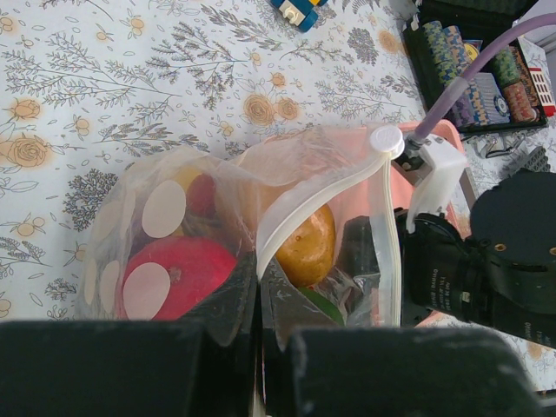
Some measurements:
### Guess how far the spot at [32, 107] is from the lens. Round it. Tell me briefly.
It's roughly 0.32 m from the lens.

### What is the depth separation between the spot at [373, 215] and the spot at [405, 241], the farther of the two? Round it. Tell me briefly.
About 0.08 m.

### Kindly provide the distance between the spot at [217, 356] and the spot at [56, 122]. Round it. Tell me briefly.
That's roughly 0.35 m.

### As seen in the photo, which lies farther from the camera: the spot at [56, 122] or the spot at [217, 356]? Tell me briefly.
The spot at [56, 122] is farther.

